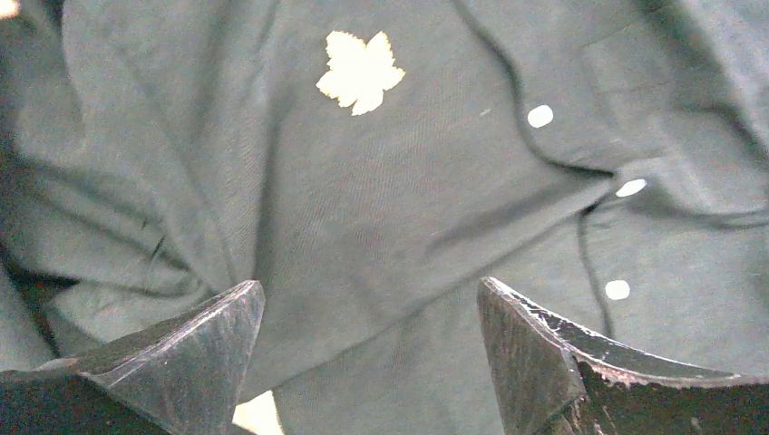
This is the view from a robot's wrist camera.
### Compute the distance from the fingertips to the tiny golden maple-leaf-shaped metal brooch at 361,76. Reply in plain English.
4.6 in away.

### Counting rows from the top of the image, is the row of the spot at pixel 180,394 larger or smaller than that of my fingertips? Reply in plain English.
The row number is larger for the spot at pixel 180,394.

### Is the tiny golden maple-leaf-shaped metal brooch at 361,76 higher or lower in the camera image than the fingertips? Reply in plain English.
In the camera image, the tiny golden maple-leaf-shaped metal brooch at 361,76 appears higher than the fingertips.

